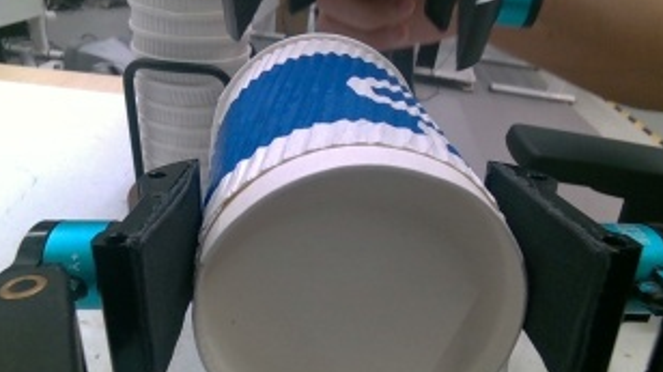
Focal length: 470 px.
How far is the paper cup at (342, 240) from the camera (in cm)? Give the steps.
Physical span ≈ 4.9 cm
Edges: (204, 225), (521, 261)
Apparent span = √((521 - 204)² + (261 - 225)²) = 319 px
Distance from the camera = focal length × physical span / apparent span = 470 × 4.9 / 319 = 7.2 cm
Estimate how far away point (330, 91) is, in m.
0.088
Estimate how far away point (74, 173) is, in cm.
40.2
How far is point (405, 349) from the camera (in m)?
0.079
